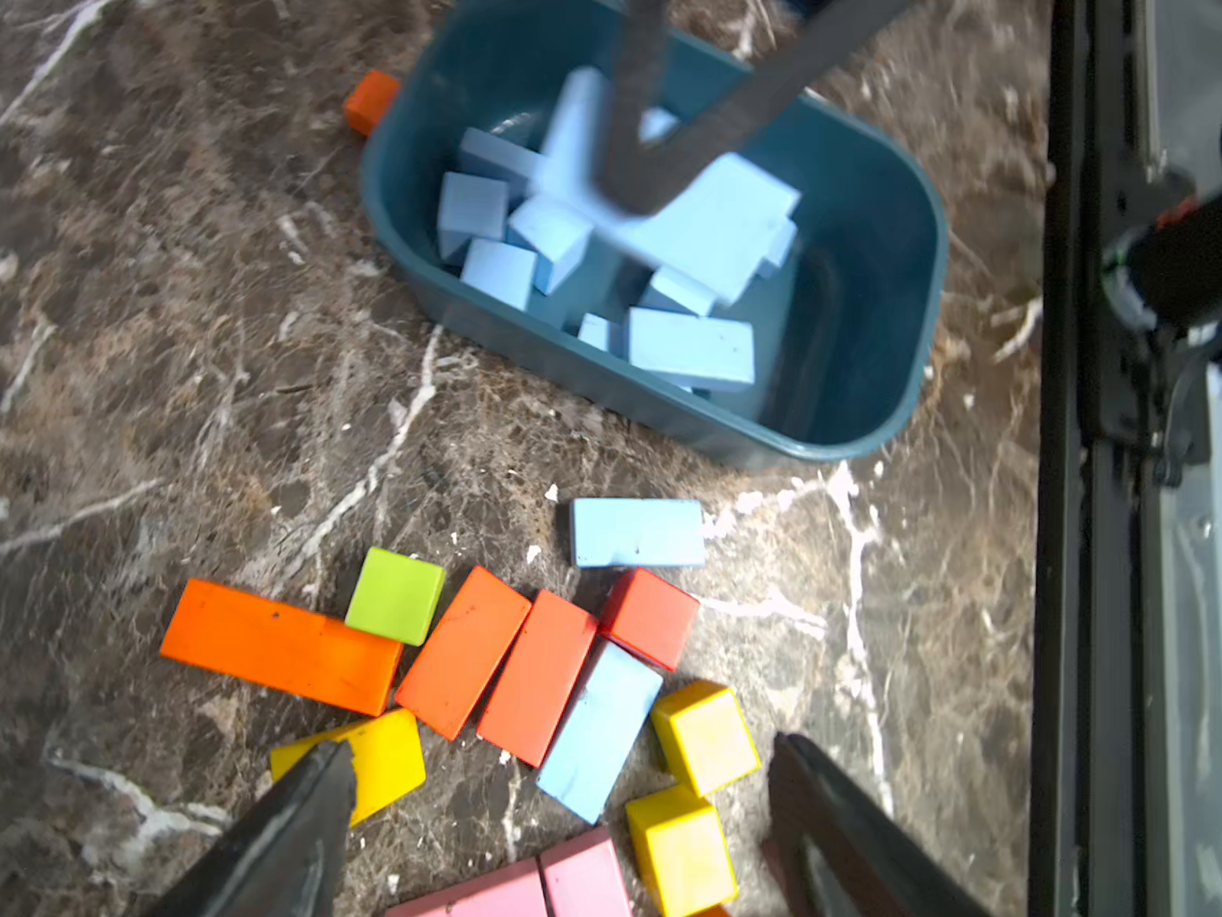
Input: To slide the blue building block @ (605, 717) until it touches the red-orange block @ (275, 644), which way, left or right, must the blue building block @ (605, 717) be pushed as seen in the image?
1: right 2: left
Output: 2
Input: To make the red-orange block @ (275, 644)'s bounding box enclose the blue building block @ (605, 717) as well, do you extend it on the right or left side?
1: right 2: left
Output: 1
